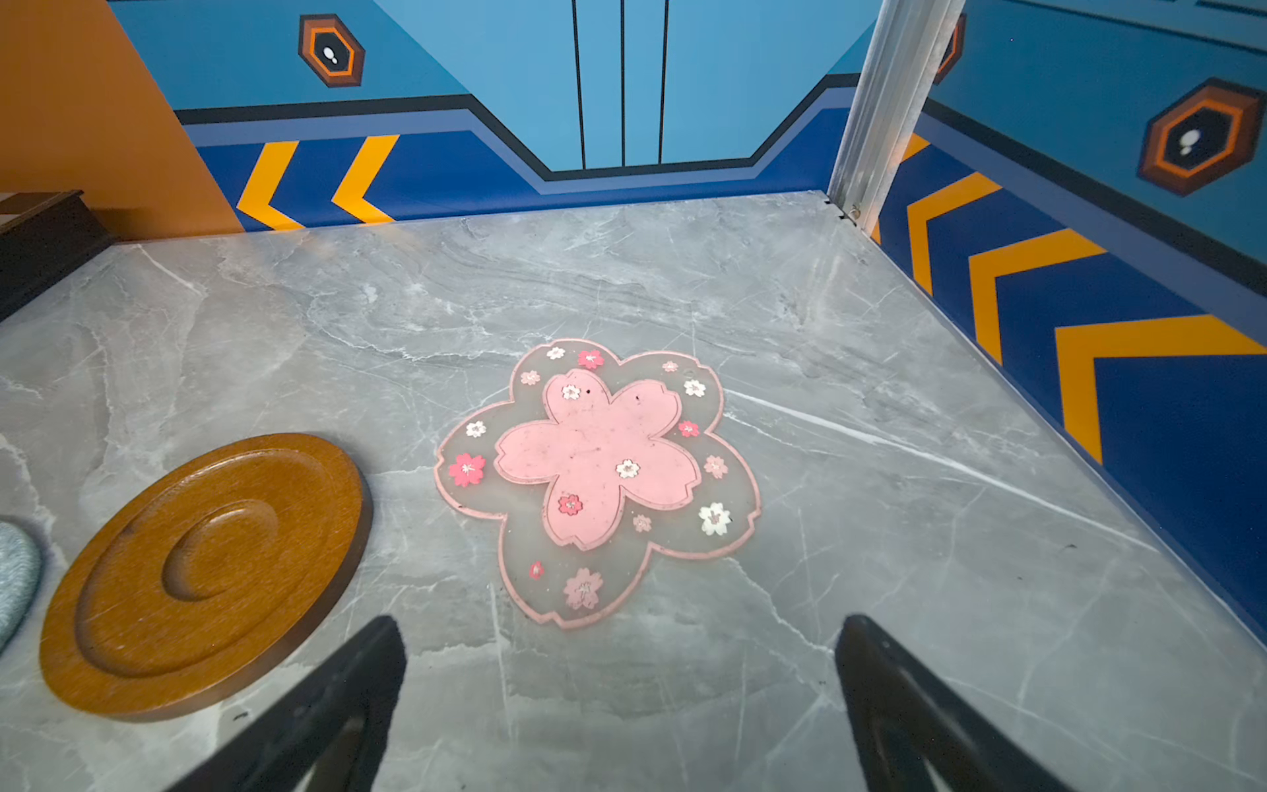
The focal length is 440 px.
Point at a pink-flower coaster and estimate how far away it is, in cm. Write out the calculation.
Pixel: (600, 466)
Edge pixels: (496, 520), (722, 404)
Apparent size = √((722 - 496)² + (520 - 404)²) = 254 px
Physical size ≈ 12.8 cm
Distance = focal length · physical size / apparent size = 440 · 12.8 / 254 = 22.2 cm
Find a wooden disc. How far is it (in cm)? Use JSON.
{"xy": [218, 567], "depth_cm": 18.6}
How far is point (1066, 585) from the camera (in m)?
0.179
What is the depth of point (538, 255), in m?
0.347
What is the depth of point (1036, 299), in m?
0.299
